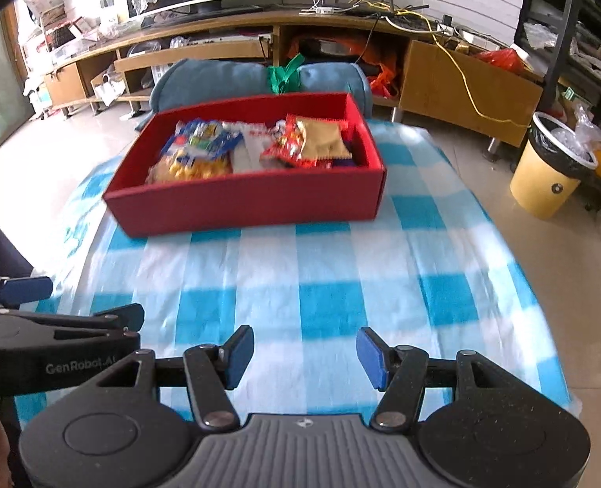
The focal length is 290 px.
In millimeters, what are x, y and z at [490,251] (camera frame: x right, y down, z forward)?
(211, 5, 276)

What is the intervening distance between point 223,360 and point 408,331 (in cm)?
18.9

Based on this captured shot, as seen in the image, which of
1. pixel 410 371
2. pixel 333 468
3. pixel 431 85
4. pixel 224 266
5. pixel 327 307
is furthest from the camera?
pixel 431 85

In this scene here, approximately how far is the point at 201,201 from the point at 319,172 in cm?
11.5

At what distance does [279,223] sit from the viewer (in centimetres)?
30.1

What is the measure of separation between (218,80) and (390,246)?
0.364 metres

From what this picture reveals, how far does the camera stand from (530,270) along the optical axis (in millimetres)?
612

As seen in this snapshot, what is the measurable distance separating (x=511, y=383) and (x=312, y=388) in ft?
0.578

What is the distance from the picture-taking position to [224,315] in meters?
0.247

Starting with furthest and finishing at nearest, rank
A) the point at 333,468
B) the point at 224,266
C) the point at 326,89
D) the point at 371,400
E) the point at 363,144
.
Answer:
the point at 326,89
the point at 363,144
the point at 224,266
the point at 371,400
the point at 333,468

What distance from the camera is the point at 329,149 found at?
0.293 m

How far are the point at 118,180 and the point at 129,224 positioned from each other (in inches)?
2.10

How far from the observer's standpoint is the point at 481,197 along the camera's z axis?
77.3 centimetres

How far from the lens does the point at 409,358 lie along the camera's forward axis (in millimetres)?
83

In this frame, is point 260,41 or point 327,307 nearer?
point 327,307

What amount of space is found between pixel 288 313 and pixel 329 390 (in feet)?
0.246

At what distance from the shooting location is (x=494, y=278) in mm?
261

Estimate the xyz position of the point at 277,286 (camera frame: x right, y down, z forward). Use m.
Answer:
(-0.021, 0.038, 0.263)

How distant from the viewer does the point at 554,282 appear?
1.924 feet

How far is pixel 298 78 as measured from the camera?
1.435 ft

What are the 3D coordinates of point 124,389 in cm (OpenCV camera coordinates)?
(-4.4, 3.5, 5.6)

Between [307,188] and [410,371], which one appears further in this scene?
[307,188]

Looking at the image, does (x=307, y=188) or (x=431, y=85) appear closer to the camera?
(x=307, y=188)
